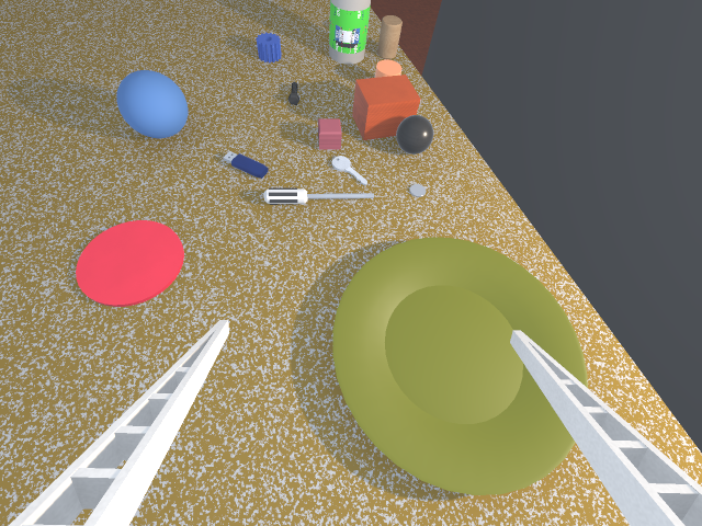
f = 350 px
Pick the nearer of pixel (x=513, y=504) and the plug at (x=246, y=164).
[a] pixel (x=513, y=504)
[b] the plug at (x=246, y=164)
a
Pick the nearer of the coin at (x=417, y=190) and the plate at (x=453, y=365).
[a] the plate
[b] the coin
a
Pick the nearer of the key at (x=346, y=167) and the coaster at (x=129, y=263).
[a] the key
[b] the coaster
b
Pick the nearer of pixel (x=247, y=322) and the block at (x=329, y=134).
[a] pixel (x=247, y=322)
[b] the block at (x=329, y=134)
a
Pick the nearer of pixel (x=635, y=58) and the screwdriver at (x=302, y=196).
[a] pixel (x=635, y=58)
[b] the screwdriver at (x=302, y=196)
b
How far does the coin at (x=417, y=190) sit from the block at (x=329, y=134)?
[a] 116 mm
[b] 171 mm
a
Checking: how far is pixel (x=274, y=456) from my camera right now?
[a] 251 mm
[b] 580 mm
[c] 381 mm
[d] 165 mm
a
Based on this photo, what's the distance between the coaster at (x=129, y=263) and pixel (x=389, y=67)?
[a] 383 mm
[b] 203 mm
a
